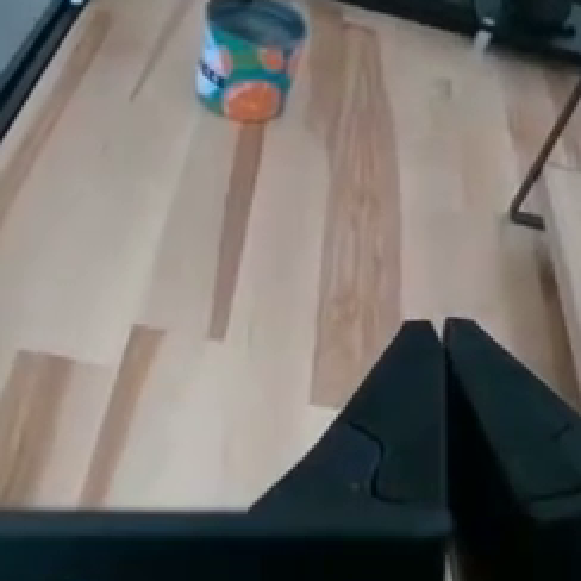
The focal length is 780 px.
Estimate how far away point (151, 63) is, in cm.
52.4
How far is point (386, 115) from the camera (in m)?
0.554
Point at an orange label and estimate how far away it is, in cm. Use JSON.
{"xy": [253, 55], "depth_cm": 47.1}
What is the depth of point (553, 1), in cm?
66.3
